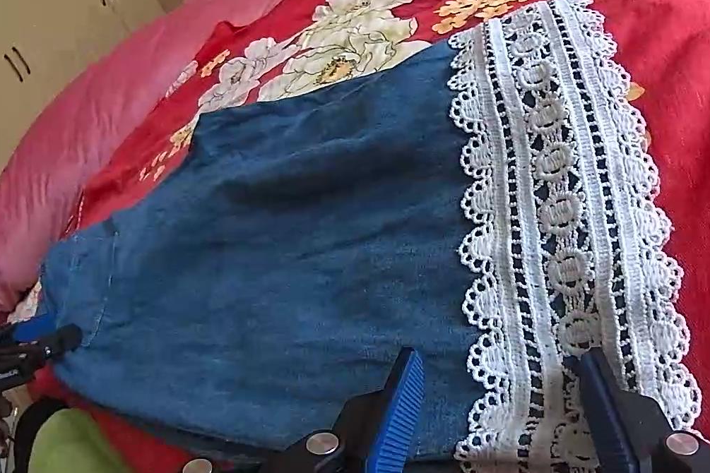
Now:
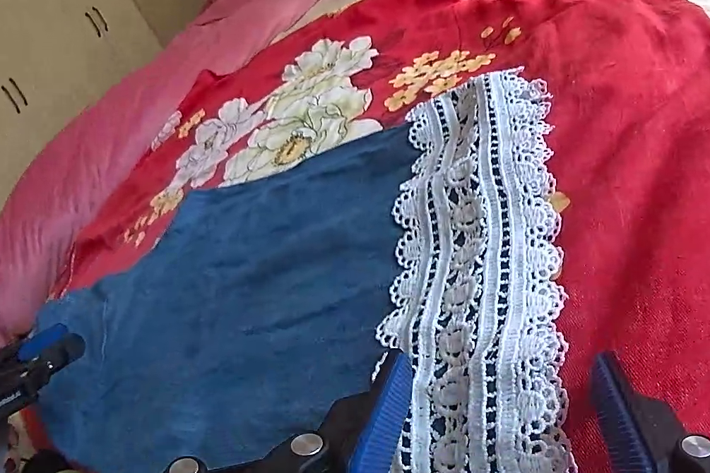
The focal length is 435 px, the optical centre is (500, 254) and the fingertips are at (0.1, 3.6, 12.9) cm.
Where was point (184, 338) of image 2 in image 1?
[212, 266]
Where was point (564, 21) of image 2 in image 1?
out of view
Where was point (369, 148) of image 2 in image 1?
[423, 62]
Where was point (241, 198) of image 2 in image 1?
[276, 117]
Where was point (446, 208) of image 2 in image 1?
[520, 111]
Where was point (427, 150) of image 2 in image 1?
[490, 59]
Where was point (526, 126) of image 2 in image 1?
[601, 35]
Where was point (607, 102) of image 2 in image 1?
[668, 16]
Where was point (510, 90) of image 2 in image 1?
[575, 2]
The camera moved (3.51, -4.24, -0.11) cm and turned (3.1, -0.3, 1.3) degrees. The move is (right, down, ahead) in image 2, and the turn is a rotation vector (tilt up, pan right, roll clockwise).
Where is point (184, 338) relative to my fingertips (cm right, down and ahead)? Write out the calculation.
In image 1: (212, 266)
Lens distortion: too large to triangulate
Estimated depth ≈ 21.0 cm
Right of the camera ≈ -19.3 cm
Down from the camera ≈ 5.1 cm
From the fingertips = (right, down, depth) − fingertips = (-19.3, 5.1, 21.0) − (0.1, 3.6, 12.9) = (-19.4, 1.5, 8.1) cm
Would closing now pinch that exact spot? no
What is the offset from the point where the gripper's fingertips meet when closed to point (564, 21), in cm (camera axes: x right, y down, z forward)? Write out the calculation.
In image 1: out of view, so can't triangulate
Estimated depth ≈ 27.9 cm
Right of the camera ≈ 4.6 cm
Down from the camera ≈ -16.8 cm
From the fingertips = (right, down, depth) − fingertips = (4.6, -16.8, 27.9) − (0.1, 3.6, 12.9) = (4.5, -20.4, 15.0) cm
Would closing now pinch that exact spot? no
